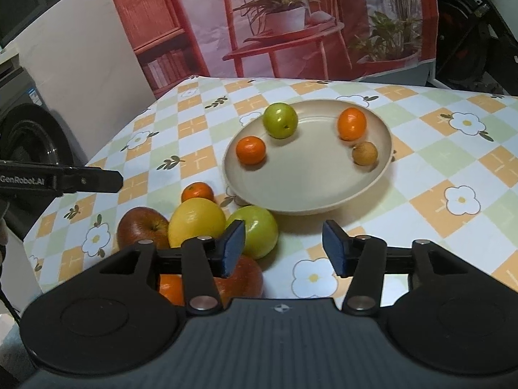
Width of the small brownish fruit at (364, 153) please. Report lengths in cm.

2.8 cm

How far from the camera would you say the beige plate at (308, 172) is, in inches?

The camera is 11.9 in from the beige plate at (308, 172).

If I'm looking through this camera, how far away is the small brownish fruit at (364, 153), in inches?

10.8 in or so.

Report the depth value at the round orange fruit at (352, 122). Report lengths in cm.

It's roughly 31.1 cm from the lens.

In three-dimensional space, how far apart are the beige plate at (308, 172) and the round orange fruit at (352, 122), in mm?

Around 81 mm.

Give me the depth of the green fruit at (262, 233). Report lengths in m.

Looks like 0.216 m.

